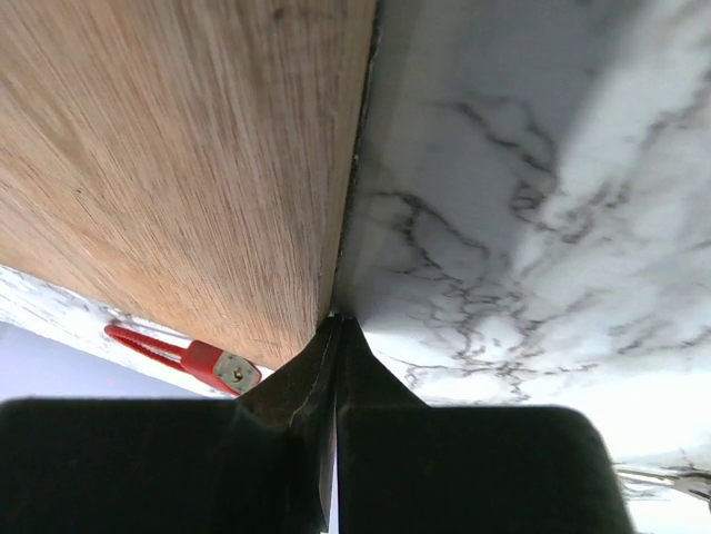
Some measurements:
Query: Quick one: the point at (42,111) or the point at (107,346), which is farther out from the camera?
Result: The point at (107,346)
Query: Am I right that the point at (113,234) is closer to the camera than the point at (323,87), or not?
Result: No
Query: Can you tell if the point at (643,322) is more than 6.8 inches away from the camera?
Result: No
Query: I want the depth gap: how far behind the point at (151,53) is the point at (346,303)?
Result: Approximately 2.8 inches
